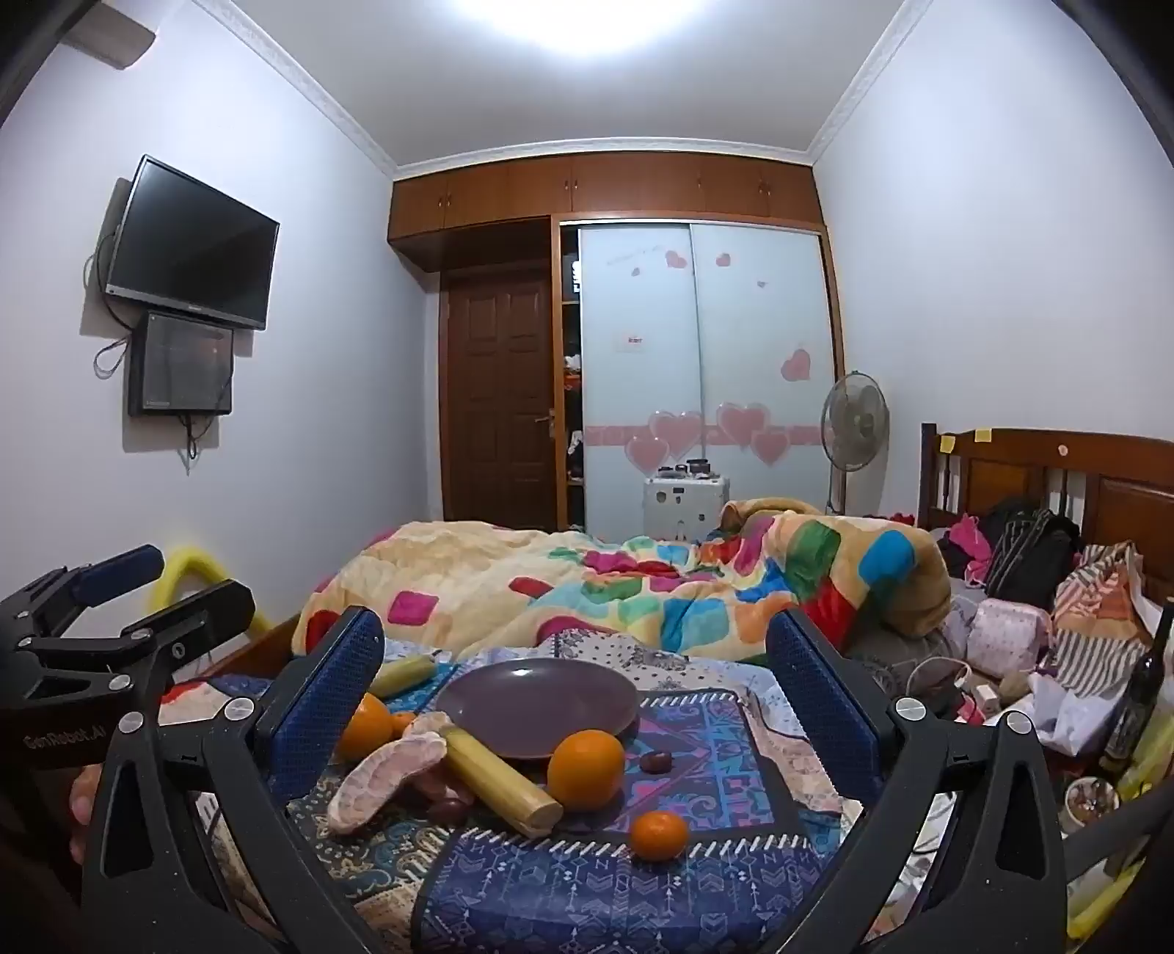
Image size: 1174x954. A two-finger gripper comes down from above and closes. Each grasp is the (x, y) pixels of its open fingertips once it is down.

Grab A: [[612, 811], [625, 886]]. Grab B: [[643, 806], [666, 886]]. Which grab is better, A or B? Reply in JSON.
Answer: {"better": "B", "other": "slips"}

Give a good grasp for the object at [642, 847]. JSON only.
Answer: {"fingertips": [[613, 840], [702, 845]]}

